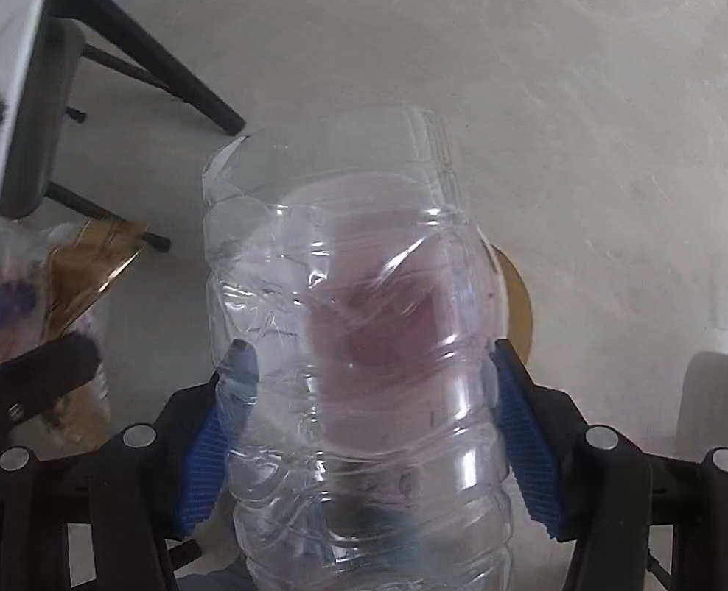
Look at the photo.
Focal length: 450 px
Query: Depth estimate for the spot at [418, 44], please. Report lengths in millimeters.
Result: 978 mm
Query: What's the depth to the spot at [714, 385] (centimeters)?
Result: 75.8 cm
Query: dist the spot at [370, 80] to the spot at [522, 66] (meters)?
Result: 0.368 m
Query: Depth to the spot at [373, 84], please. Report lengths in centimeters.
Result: 98.5 cm
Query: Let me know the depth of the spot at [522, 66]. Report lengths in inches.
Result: 36.3 in
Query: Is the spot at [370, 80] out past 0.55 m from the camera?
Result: Yes
